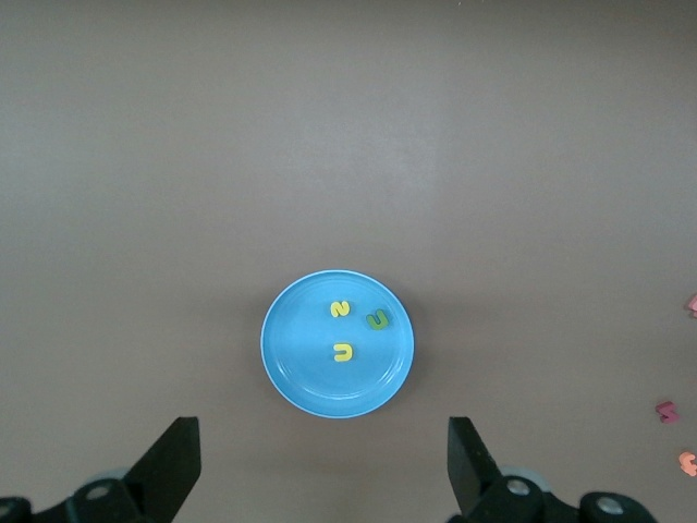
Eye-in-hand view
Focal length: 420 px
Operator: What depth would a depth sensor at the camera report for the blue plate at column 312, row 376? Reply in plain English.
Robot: 56.9 cm.
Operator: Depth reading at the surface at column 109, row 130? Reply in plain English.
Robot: Looks like 54.3 cm.
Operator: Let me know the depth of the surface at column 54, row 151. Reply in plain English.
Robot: It's about 54.8 cm away.
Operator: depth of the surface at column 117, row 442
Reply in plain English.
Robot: 59.5 cm or so.
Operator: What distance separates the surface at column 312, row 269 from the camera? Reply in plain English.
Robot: It's about 55.8 cm away.
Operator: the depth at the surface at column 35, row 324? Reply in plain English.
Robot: The depth is 57.7 cm.
